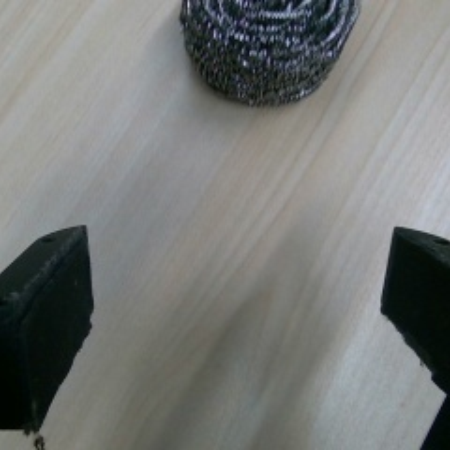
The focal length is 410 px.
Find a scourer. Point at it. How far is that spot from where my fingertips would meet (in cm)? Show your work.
Where the fingertips would meet: at (237, 252), depth ≈ 11.4 cm
Scourer: at (269, 47), depth ≈ 12.1 cm
Forward = object depth − fingertip depth = 12.1 − 11.4 = 0.7 cm
Right of the fingertips ≈ 1.0 cm
Down from the fingertips ≈ -6.0 cm
Straight-line distance = √(forward² + right² + down²) = √(0.7² + 1.0² + (-6.0)²) = 6.1 cm
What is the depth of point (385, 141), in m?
0.152
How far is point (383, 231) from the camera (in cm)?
14.7
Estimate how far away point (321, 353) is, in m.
0.141
